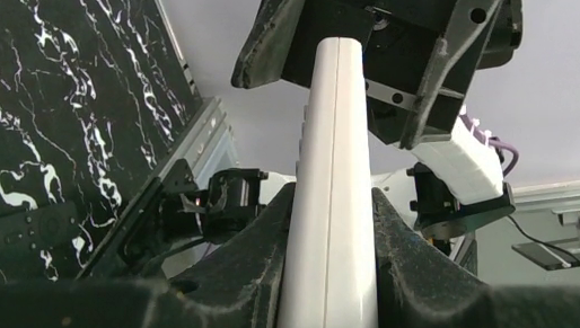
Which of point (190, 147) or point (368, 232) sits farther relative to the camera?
point (190, 147)

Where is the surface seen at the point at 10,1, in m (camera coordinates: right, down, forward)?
(-0.261, -0.153, 0.474)

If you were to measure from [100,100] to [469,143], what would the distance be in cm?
41.6

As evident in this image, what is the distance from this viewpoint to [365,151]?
11.4cm

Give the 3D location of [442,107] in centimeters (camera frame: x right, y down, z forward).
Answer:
(8.0, -2.9, 24.6)

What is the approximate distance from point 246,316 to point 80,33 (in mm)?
568

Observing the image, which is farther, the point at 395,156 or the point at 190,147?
the point at 395,156

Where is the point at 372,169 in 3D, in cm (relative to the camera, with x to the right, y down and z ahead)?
(16.0, 1.0, 92.3)

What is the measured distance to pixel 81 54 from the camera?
56.1 cm

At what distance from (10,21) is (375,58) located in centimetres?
37.9

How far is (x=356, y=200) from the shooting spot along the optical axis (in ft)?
0.314

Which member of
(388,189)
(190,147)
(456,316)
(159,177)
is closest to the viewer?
(456,316)

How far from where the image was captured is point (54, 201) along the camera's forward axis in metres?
0.499

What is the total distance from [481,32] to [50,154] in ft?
1.405

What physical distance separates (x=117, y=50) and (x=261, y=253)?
0.595 meters

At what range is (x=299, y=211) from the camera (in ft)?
0.317

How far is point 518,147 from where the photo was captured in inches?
33.13

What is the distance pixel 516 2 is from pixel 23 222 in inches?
17.03

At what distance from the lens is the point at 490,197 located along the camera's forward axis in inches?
20.84

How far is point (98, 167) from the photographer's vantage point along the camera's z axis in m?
0.568

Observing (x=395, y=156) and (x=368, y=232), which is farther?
(x=395, y=156)

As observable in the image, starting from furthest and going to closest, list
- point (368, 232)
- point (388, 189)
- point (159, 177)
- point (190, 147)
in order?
1. point (190, 147)
2. point (159, 177)
3. point (388, 189)
4. point (368, 232)

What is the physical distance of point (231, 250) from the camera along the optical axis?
3.71 inches
